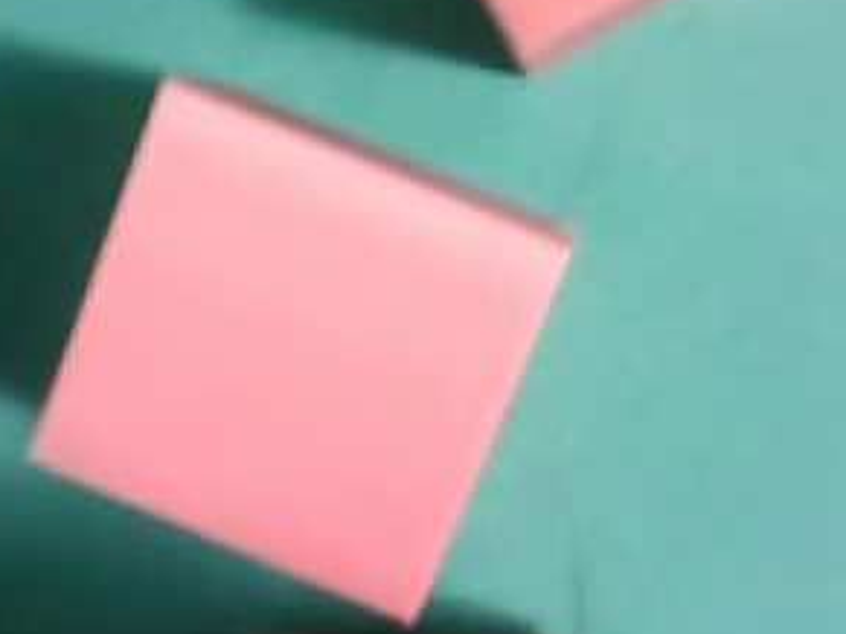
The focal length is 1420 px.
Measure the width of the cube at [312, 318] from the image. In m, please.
0.030 m
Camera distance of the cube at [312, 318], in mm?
98 mm
